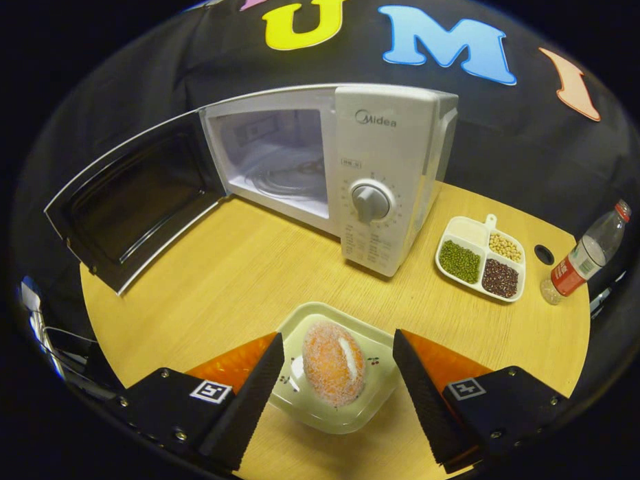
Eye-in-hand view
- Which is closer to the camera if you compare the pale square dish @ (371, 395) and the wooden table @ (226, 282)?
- It's the pale square dish.
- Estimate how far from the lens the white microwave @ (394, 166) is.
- That's 15.4 cm.
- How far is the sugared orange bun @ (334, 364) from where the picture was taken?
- I'd say 17.4 cm.
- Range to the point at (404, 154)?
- Close to 14.2 cm.
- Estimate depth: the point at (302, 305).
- It's 24.1 cm away.
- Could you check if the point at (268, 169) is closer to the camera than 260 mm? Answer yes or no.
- No.
